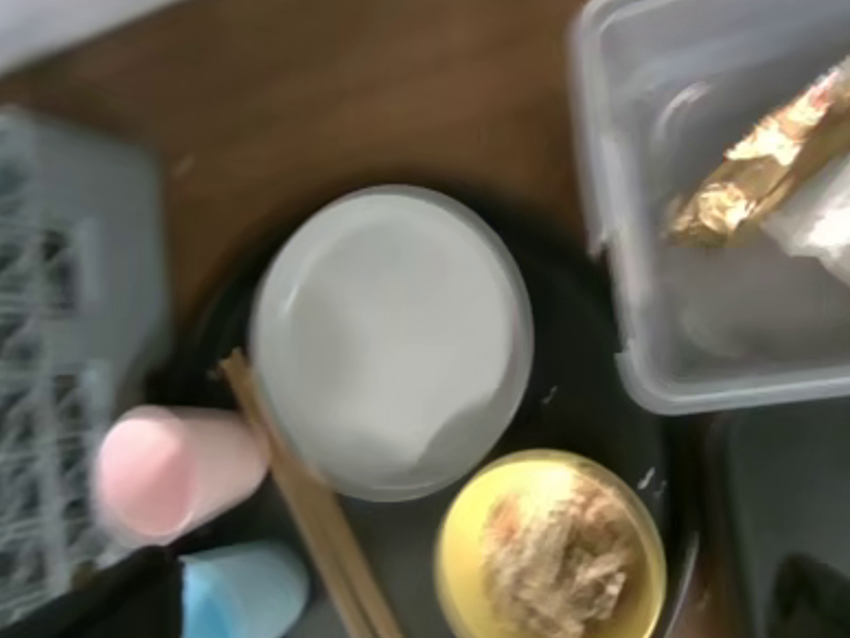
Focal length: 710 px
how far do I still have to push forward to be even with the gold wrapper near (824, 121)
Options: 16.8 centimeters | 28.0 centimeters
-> 28.0 centimeters
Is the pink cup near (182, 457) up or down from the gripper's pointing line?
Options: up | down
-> down
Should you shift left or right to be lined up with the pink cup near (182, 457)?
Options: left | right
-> left
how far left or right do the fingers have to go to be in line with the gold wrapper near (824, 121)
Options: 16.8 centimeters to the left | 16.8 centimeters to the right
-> 16.8 centimeters to the right
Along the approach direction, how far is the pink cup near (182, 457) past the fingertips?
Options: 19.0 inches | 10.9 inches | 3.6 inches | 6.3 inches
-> 10.9 inches
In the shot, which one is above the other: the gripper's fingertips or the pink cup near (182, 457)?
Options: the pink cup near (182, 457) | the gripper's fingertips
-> the pink cup near (182, 457)
